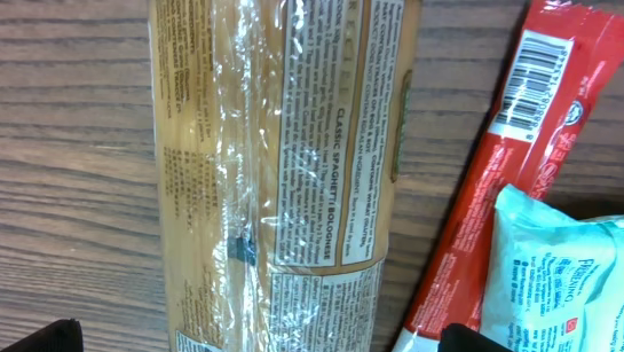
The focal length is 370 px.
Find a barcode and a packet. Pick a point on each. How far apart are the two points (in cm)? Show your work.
Barcode: at (544, 51), depth ≈ 11.4 cm
Packet: at (575, 44), depth ≈ 11.3 cm
Offset across the image ≈ 0.9 cm
Depth offset = 11.4 − 11.3 = 0.1 cm
Total distance = √(offset across the image² + depth offset²) = √(0.9² + 0.1²) = 0.9 cm
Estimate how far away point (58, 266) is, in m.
0.167
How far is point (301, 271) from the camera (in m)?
0.116
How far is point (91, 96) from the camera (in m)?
0.140
